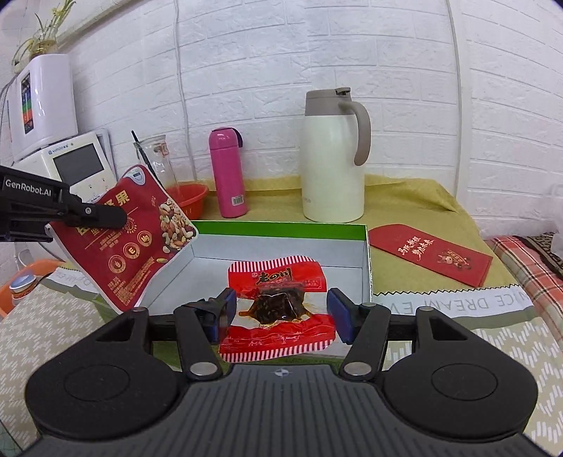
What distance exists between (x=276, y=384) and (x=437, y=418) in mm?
36

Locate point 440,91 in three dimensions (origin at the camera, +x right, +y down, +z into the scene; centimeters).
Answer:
(35.7, -31.0, 45.7)

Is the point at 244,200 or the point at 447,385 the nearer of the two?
the point at 447,385

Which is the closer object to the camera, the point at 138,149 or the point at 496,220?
the point at 138,149

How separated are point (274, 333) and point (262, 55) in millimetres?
583

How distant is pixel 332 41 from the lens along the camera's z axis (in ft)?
1.51

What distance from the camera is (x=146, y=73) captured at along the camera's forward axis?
1.809ft

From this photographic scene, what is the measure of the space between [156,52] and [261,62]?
0.985ft

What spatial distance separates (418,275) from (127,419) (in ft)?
1.21

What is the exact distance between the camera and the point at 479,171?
0.51 meters

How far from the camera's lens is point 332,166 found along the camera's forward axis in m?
0.47

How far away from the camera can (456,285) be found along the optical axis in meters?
0.29

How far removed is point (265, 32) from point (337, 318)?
609mm

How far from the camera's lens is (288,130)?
571 millimetres

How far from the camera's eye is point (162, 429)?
0.03 meters

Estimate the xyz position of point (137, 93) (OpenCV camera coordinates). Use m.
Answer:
(-0.405, -0.377, 0.578)

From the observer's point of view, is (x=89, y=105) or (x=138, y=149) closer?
(x=138, y=149)

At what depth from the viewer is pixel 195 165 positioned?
647 millimetres

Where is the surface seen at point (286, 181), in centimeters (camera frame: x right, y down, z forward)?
(0.9, -11.2, 61.6)

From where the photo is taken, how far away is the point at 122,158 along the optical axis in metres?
0.67

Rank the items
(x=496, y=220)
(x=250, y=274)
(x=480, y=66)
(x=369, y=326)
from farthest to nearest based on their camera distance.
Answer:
(x=496, y=220) → (x=480, y=66) → (x=250, y=274) → (x=369, y=326)

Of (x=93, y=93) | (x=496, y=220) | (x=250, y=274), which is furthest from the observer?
(x=93, y=93)

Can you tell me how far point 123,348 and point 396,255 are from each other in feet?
1.28
